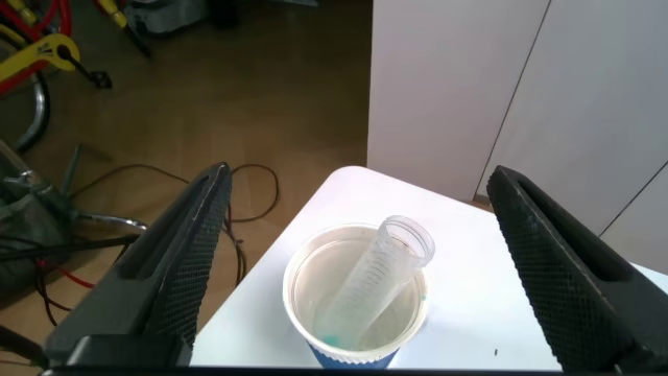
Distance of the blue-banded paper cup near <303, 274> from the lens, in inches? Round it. 7 in
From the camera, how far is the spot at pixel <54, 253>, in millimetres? 783 mm
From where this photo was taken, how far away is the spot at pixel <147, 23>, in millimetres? 2657 mm
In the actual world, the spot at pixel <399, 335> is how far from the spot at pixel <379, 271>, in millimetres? 34 mm
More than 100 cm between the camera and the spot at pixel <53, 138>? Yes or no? Yes
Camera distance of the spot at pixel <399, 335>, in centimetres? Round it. 16 cm
